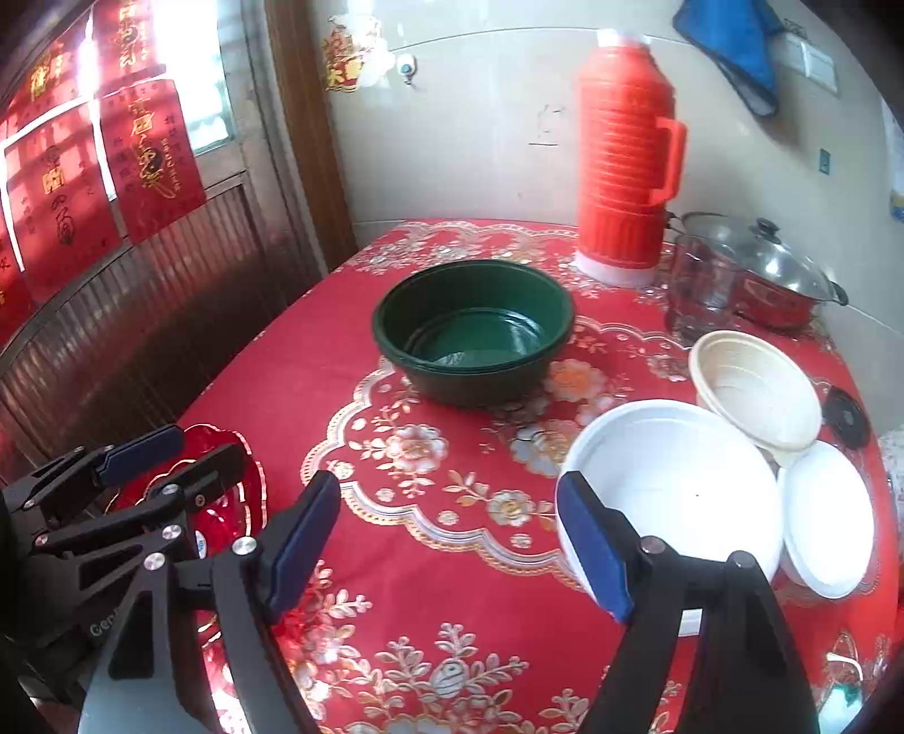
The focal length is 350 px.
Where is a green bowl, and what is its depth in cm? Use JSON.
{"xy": [475, 332], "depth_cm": 36.1}
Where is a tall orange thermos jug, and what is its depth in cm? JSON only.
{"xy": [632, 136], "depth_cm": 27.2}
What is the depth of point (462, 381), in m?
0.24
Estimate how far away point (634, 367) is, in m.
0.30
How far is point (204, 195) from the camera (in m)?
0.42
